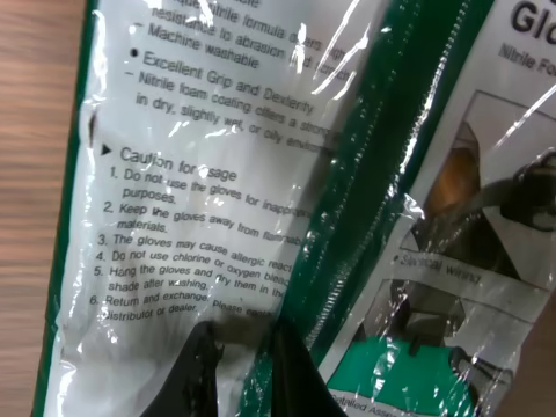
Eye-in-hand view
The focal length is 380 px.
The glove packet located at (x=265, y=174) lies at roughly 3.6 in from the camera.
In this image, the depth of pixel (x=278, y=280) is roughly 3.9 in.
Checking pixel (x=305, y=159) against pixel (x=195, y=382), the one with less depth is pixel (x=195, y=382).
